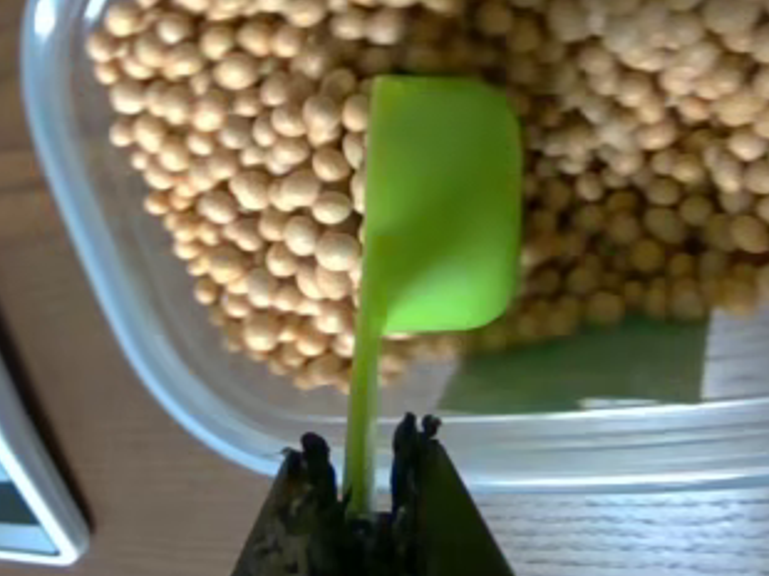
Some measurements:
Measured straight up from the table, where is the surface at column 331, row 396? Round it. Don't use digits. six centimetres
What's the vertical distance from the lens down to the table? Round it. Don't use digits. eighteen centimetres
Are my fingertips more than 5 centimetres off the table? yes
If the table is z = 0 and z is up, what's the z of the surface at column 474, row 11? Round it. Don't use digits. five centimetres
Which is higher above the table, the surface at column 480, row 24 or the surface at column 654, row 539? the surface at column 480, row 24
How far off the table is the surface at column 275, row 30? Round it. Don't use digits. six centimetres
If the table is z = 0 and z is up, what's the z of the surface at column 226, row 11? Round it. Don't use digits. six centimetres
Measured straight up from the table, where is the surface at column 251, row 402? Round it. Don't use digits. seven centimetres
